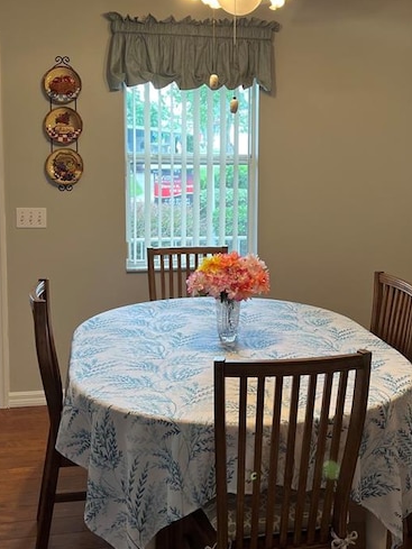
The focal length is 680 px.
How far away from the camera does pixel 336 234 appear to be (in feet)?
13.7

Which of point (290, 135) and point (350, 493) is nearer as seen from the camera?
point (350, 493)

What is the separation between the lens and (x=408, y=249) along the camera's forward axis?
4251 millimetres

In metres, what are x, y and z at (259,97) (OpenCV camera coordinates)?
(0.32, -1.05, 3.96)

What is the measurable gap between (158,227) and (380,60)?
168 centimetres

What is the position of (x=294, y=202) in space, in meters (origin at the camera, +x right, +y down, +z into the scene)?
(0.54, -0.44, 4.10)

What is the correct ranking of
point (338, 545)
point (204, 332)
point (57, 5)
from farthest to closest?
point (57, 5) > point (204, 332) > point (338, 545)

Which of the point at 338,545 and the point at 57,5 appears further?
the point at 57,5

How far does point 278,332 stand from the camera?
2.75 meters

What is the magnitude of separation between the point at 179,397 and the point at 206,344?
21.2 inches

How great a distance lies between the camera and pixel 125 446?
2016 millimetres

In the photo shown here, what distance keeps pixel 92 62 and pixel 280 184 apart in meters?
1.28

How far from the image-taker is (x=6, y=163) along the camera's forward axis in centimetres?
387

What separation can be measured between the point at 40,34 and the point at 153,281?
153cm

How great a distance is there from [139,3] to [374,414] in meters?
2.78

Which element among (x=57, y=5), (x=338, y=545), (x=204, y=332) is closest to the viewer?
(x=338, y=545)

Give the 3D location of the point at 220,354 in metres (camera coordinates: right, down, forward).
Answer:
(0.05, 0.28, 2.48)

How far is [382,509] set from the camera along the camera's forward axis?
206cm

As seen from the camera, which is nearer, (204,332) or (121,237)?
(204,332)

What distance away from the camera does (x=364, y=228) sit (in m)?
4.19

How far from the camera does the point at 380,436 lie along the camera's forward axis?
2031 mm

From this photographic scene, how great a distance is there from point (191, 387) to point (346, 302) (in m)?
2.28

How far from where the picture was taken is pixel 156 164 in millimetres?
4013
